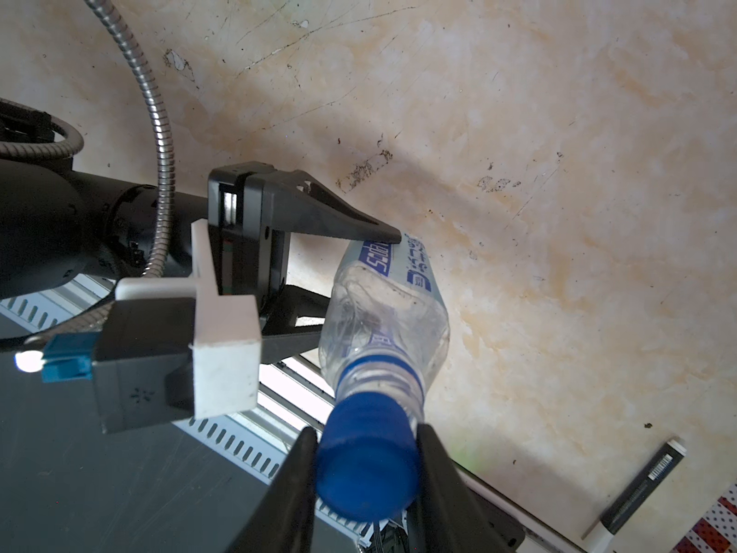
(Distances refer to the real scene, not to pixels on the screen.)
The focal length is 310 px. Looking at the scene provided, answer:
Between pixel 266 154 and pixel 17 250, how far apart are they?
7.78 inches

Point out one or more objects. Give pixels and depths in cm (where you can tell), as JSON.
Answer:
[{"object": "bottle", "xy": [385, 311]}, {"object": "blue cap", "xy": [365, 462], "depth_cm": 7.4}]

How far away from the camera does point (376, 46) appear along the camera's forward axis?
27.6 cm

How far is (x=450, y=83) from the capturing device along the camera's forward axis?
0.280m

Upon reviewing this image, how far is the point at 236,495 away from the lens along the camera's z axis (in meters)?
0.341

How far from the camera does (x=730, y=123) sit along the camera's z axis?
0.939 feet

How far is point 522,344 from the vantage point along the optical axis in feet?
1.038

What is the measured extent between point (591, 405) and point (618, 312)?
0.095 meters

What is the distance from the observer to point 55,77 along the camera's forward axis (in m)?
0.279

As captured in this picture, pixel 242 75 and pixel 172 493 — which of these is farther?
pixel 172 493

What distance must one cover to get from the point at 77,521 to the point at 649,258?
658 mm

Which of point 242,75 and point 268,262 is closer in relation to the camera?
point 268,262

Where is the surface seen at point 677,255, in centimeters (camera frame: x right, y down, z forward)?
(30.4, -1.9, 30.4)

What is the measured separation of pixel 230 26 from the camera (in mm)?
273

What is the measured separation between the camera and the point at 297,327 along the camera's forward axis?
0.186 meters

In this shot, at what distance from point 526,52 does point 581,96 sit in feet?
0.211

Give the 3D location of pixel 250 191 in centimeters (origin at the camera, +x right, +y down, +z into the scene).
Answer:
(-5.7, -3.9, 14.9)

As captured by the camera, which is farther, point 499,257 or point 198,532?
point 198,532
